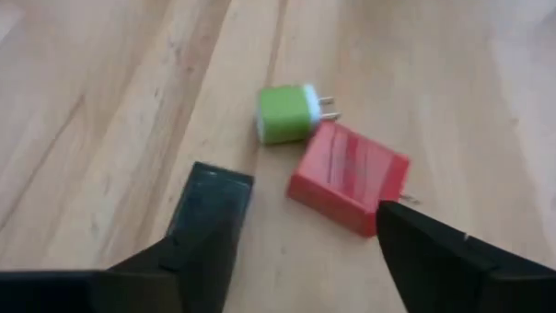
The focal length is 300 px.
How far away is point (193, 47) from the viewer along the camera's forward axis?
0.727ft

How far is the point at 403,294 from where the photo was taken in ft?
0.28

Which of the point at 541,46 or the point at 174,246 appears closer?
the point at 174,246

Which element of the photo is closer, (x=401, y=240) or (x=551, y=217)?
(x=401, y=240)

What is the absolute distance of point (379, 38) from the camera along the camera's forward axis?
0.830 ft

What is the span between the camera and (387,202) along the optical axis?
10.1 centimetres

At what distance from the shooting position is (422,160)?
0.648ft

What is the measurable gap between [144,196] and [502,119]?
25.7cm

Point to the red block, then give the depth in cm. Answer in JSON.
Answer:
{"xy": [349, 177], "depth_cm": 15.5}

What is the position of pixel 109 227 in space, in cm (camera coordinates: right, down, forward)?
(-8.8, 3.7, 15.3)

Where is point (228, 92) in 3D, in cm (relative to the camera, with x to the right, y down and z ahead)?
(-3.4, -4.4, 20.5)

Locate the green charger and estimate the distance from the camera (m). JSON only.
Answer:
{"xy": [288, 115], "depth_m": 0.168}

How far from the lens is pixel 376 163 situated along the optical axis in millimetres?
161

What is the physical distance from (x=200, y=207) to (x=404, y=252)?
0.323 ft

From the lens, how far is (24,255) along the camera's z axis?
141mm

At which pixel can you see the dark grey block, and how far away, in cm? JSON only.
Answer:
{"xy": [212, 202], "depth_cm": 15.0}

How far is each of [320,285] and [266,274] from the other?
0.093 ft

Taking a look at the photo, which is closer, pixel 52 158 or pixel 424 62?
pixel 52 158

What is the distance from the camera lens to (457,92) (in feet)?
0.77

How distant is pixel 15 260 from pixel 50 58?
13.3 centimetres
